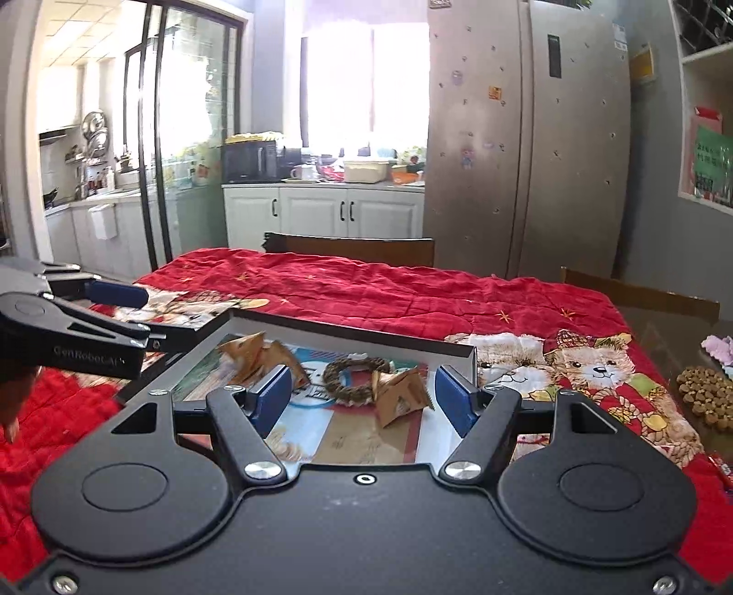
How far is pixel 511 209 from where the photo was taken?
4.293ft

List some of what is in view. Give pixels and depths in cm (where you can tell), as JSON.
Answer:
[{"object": "steel fridge", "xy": [522, 137], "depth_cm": 118.7}, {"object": "ring", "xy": [358, 378]}, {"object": "beaded brown mat", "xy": [706, 394]}, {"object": "pink cloth", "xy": [722, 348]}]

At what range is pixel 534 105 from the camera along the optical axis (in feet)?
3.661

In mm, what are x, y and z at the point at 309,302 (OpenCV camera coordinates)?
(-88, 23, 541)

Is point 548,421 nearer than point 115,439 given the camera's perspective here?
No

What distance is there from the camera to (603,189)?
3.759 ft

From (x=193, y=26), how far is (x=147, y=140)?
0.965m

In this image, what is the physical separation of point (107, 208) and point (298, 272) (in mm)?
2682

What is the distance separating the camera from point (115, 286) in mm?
204

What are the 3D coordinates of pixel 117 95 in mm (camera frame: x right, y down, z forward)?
(-2783, -2175, 2625)

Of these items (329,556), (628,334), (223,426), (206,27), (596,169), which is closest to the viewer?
(329,556)

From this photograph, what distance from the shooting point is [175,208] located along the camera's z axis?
6.245ft

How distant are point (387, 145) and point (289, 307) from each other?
1.848 m

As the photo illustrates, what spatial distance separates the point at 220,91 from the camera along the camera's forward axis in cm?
200.9

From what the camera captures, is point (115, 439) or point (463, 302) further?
point (463, 302)

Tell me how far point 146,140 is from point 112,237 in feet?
4.246

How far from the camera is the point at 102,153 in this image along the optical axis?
9.075ft

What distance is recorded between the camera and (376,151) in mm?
2083
